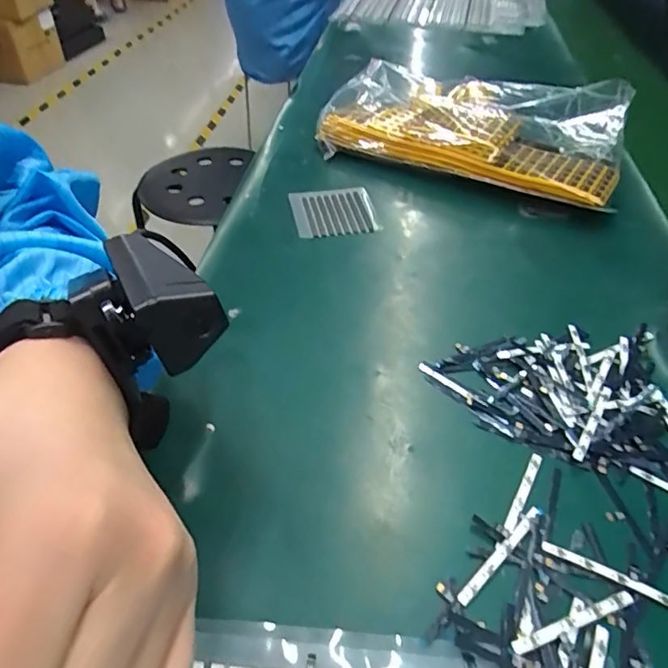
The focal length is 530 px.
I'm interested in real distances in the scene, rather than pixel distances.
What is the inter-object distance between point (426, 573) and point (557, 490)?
8.2cm

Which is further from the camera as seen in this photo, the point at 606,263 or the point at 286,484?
the point at 606,263

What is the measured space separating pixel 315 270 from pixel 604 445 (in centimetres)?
22.8

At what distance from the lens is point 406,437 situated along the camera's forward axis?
0.288m

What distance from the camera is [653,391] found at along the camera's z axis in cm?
30.2

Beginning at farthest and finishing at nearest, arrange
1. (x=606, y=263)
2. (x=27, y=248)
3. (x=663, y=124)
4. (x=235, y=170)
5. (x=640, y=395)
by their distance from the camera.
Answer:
(x=235, y=170)
(x=663, y=124)
(x=606, y=263)
(x=640, y=395)
(x=27, y=248)

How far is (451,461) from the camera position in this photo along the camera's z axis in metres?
0.277

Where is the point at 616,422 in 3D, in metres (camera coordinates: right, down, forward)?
(0.154, 0.048, 0.290)

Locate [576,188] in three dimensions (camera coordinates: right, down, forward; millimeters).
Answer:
(196, -118, 432)

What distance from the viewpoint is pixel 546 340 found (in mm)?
330

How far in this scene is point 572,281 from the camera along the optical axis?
15.12 inches

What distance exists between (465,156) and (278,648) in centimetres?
41.5

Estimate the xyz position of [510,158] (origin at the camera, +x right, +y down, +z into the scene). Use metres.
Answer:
(0.154, -0.153, 0.463)

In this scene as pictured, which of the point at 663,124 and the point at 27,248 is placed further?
the point at 663,124

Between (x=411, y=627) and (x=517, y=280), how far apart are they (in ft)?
0.826

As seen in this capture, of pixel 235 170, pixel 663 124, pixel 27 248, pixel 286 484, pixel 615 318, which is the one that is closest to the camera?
pixel 27 248

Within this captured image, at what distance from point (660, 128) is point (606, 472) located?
2.981 feet

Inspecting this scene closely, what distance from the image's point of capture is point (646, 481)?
267 millimetres

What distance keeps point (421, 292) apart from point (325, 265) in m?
0.077

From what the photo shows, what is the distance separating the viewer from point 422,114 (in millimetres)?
517

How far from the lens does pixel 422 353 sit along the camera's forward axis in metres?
0.335

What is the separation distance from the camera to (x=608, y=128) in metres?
0.480

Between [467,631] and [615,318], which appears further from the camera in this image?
[615,318]
